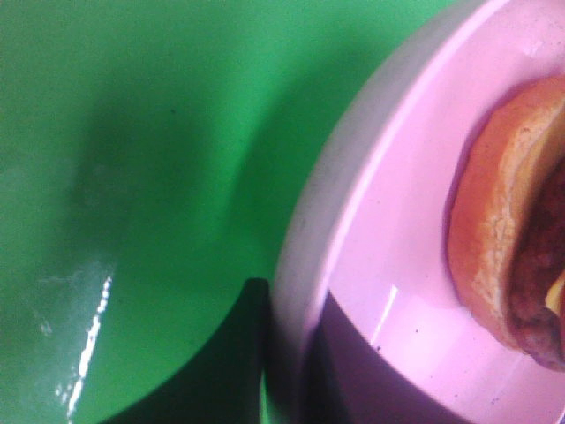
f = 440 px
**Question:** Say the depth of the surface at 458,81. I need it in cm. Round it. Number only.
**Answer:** 13

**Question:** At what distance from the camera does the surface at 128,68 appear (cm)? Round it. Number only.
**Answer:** 13

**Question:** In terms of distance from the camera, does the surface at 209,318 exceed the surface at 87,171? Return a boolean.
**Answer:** True

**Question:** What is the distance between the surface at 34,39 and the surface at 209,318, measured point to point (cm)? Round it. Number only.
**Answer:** 10

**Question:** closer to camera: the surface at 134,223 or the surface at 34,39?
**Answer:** surface at 34,39

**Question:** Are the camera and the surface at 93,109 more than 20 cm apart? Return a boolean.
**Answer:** False

